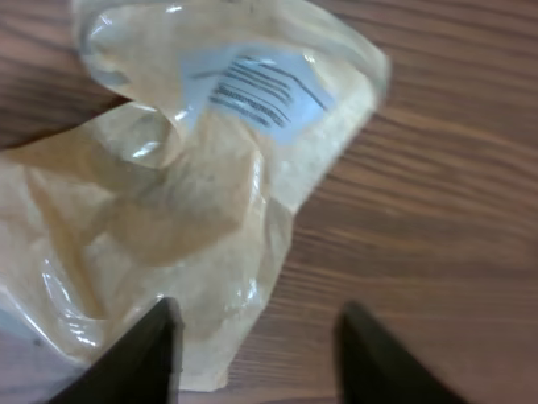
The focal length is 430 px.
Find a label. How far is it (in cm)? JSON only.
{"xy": [252, 81], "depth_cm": 15.7}
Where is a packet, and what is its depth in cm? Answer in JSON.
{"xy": [129, 213], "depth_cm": 15.6}
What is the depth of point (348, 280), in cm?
23.5
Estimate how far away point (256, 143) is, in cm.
16.8
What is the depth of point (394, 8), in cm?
20.8
